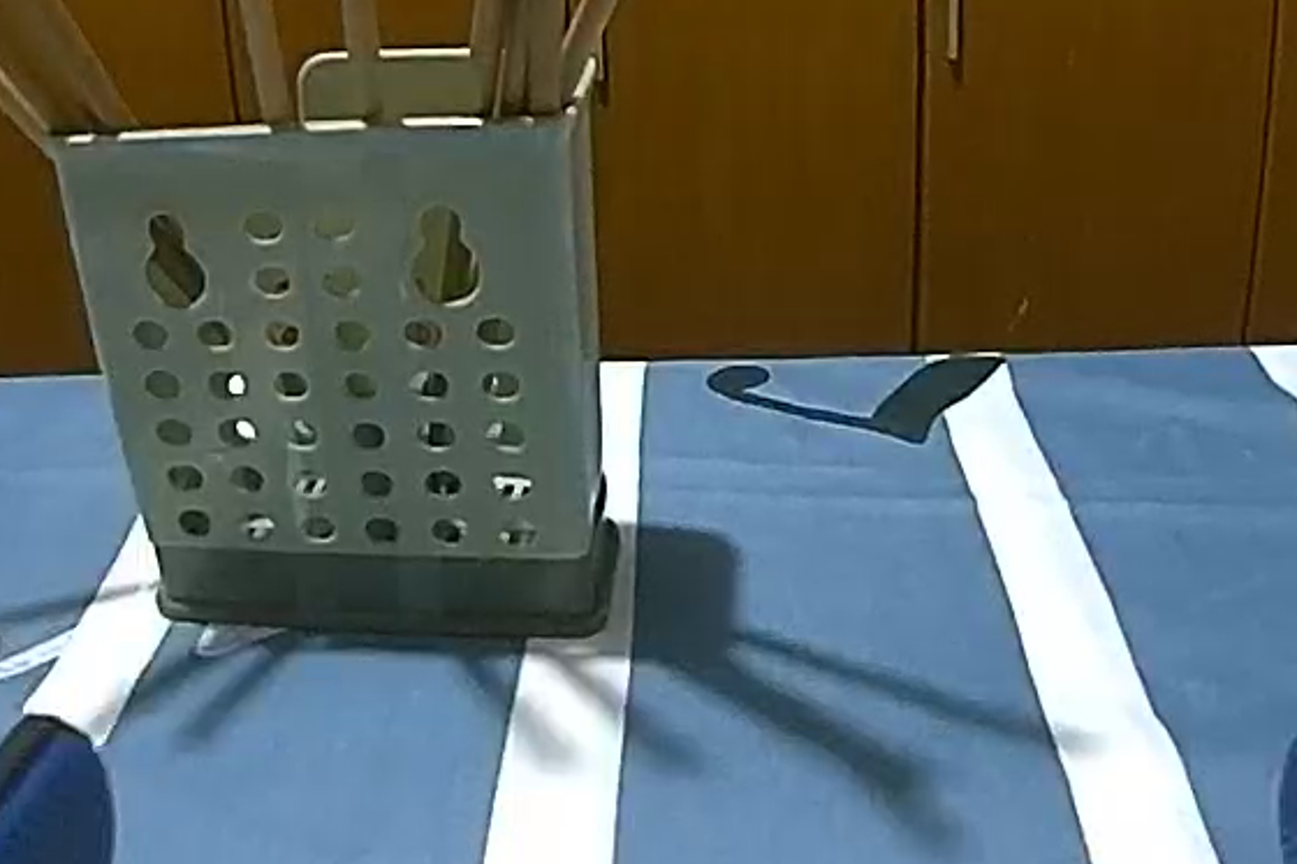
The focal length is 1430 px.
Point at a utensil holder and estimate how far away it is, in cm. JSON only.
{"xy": [355, 367], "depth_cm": 34.6}
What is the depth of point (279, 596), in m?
0.378
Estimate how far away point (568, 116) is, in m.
0.318
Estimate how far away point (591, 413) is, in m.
0.365
